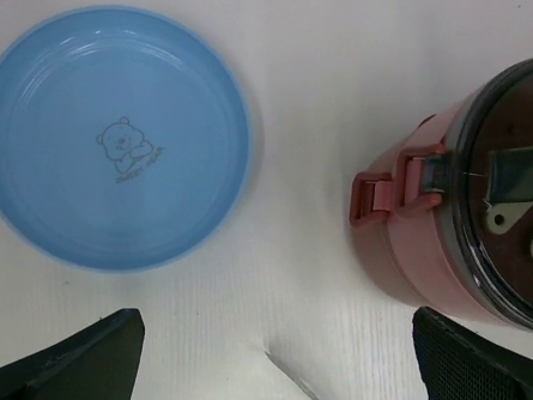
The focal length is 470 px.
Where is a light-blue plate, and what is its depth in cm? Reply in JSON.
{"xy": [114, 129], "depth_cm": 36.4}
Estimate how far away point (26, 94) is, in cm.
34.9
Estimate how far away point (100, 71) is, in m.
0.360
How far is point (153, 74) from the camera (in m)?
0.367
